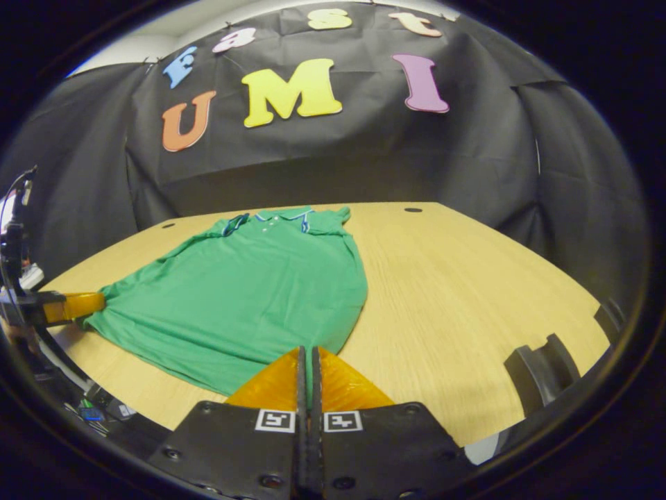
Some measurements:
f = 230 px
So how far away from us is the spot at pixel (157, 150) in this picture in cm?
67.8 cm.
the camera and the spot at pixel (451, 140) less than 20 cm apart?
No.
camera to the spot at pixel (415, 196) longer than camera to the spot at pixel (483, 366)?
Yes.
